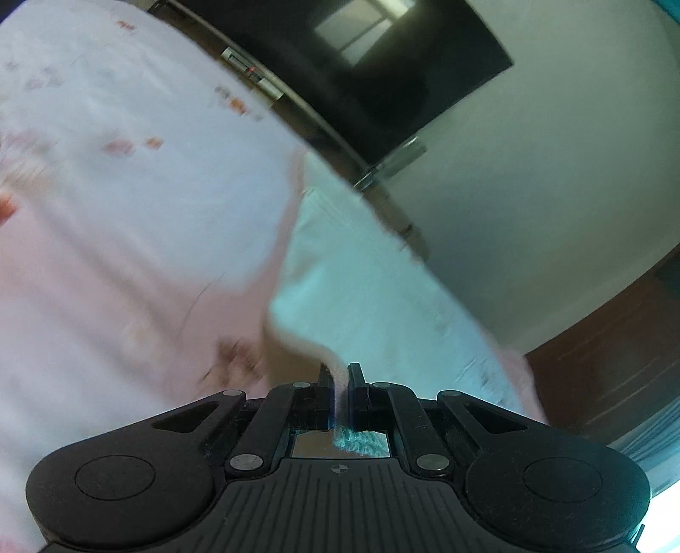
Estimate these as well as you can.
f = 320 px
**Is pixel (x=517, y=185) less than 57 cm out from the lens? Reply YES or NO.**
NO

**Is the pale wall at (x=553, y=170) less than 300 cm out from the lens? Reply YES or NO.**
YES

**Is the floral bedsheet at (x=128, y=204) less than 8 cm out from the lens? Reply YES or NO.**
NO

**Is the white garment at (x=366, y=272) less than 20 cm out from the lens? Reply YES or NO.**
NO

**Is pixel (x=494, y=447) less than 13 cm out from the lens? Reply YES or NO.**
YES

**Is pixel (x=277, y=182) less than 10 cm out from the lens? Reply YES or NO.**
NO

